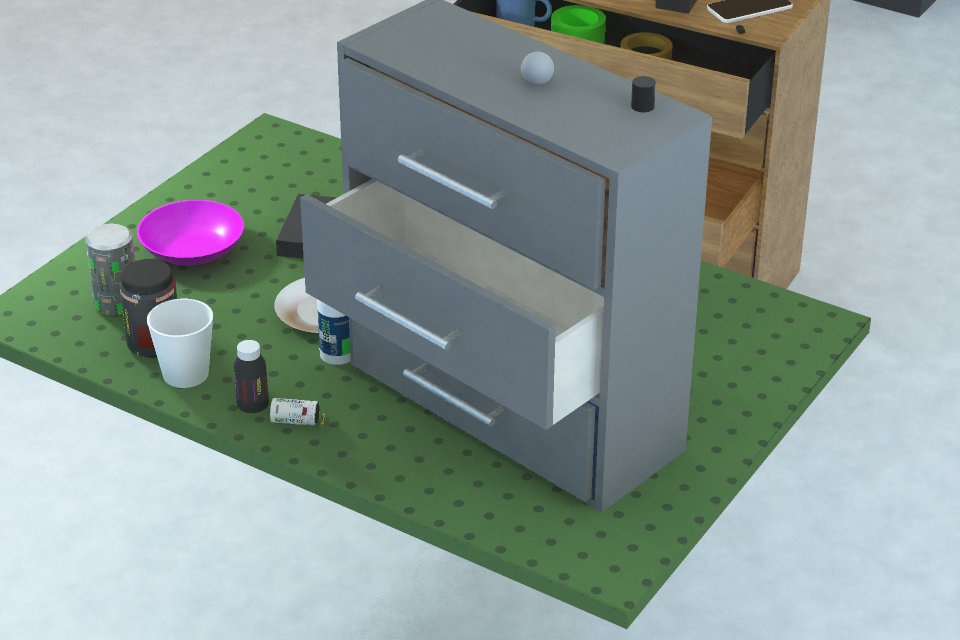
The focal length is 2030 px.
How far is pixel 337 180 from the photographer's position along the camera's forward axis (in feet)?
10.606

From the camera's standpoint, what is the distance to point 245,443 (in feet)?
8.836

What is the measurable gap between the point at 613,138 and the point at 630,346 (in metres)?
0.270

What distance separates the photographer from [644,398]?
100.14 inches

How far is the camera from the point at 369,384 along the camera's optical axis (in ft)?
9.181

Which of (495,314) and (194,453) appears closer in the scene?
(495,314)

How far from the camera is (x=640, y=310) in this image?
8.030ft

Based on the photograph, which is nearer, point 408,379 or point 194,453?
point 408,379

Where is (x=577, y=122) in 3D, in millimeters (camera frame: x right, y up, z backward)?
(114, 232, -2380)

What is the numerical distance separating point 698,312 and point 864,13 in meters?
2.475

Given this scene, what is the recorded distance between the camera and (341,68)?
253.8 centimetres

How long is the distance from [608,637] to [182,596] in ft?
2.375

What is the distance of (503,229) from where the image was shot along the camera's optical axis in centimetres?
245.4

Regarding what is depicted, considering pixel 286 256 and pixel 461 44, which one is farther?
pixel 286 256

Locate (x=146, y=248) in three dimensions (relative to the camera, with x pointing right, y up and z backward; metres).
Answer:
(-0.494, 0.106, -3.005)

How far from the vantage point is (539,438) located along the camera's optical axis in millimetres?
2585

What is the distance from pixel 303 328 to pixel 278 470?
0.282 meters

